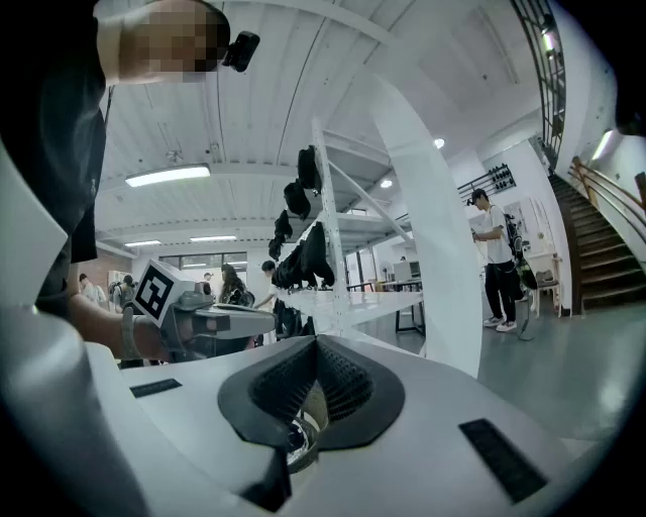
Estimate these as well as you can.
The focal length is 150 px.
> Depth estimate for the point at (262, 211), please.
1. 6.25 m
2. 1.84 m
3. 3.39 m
3. 3.39 m
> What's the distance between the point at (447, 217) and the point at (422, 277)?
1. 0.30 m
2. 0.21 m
1. 0.30 m
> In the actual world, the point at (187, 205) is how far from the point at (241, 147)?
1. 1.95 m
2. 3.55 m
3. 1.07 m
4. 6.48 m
1. 1.95 m
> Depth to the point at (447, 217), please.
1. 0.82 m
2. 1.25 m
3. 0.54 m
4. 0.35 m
3. 0.54 m
